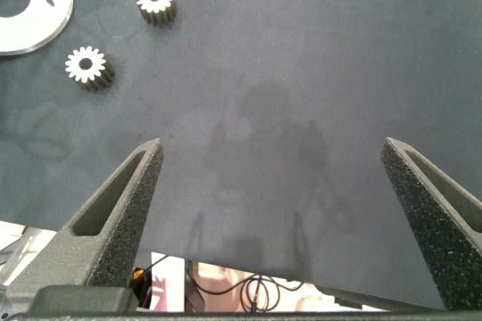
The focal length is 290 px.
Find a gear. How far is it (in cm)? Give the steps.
Pixel: (90, 68)
Edges: (77, 83), (103, 55)
Apparent span = √((103 − 77)² + (83 − 55)²) = 38 px
True span ≈ 4.0 cm
Distance from the camera = focal length × true span ÷ apparent span = 290 × 4.0 ÷ 38 = 30.5 cm
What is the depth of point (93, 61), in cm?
30.8
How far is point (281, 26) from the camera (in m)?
0.358
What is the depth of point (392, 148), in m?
0.116
